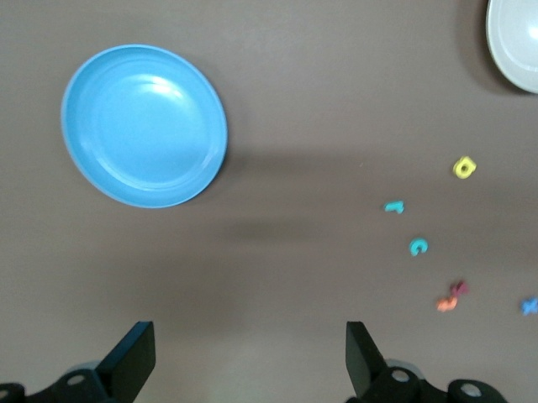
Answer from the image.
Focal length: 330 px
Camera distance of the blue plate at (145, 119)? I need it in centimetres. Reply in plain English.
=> The blue plate at (145, 119) sits 41.2 centimetres from the camera.
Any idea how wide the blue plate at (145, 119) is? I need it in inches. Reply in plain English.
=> The blue plate at (145, 119) is roughly 7.8 inches across.
